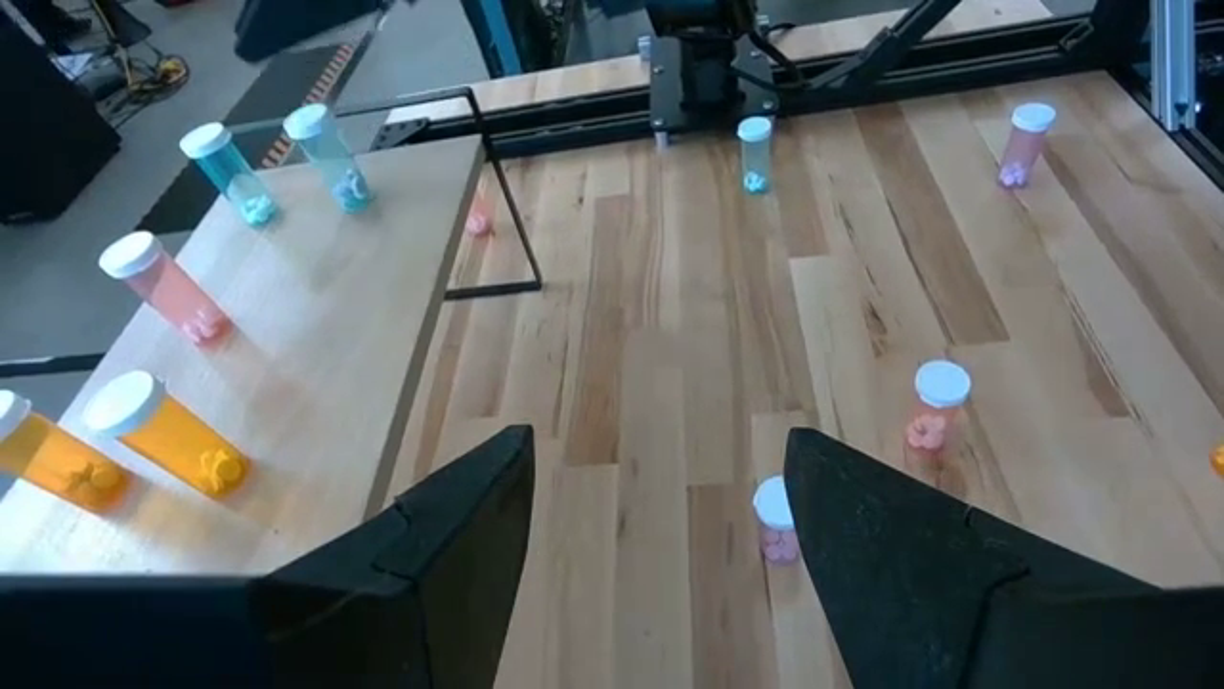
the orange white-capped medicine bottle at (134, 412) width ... 2.4 centimetres
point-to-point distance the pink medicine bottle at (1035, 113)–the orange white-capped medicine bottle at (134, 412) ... 57.4 centimetres
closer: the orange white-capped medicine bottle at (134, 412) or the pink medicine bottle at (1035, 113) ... the orange white-capped medicine bottle
